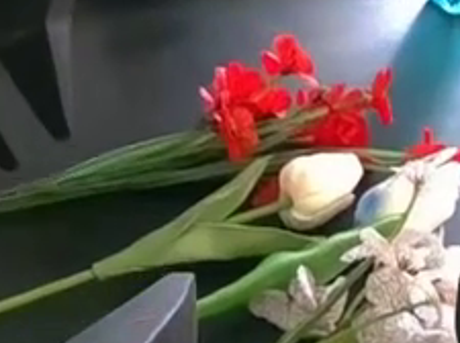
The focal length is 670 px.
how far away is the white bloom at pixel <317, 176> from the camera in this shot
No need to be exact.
I'd say 31 centimetres.
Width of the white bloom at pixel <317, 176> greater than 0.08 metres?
no
